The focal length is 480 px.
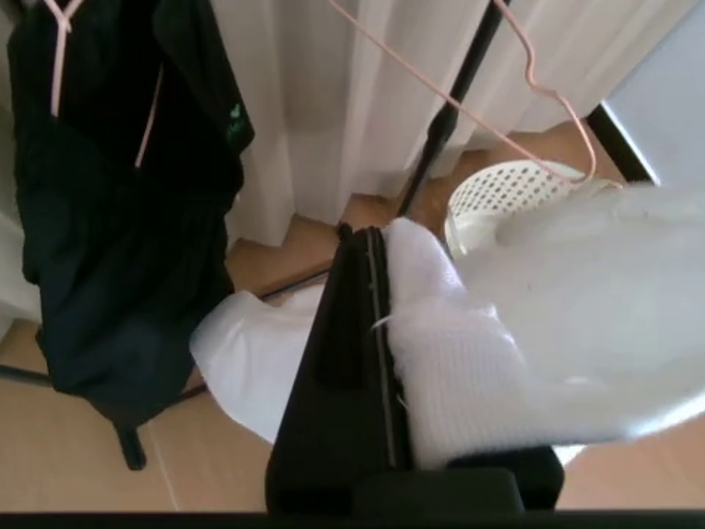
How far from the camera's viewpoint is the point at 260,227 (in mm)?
1277

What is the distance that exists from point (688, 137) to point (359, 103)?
103.8cm

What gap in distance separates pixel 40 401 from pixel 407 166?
1.181 metres

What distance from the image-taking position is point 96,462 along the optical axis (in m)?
1.217

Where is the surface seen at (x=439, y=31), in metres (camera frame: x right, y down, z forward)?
(0.165, -0.446, 0.924)

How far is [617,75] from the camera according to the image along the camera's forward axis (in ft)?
4.846

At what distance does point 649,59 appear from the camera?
1.430m

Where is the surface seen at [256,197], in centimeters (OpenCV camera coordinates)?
(-22.5, -15.3, 110.7)

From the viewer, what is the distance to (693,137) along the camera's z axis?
1391 mm

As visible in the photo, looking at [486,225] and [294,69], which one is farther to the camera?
[486,225]

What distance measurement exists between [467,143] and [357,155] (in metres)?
0.410

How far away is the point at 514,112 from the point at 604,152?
1.622 ft

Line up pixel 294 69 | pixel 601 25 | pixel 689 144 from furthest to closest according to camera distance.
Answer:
pixel 689 144, pixel 601 25, pixel 294 69

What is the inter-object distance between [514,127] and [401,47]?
743mm

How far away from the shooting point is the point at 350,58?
826mm

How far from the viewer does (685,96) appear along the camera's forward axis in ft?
4.512

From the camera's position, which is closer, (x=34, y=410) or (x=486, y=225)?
(x=34, y=410)

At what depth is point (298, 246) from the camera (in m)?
1.464

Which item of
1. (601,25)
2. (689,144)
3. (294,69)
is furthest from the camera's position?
(689,144)

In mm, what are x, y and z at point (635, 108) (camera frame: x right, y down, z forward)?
(892, -496, 1531)

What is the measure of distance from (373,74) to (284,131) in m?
0.225

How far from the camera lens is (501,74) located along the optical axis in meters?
1.127

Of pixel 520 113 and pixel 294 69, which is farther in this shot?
pixel 520 113
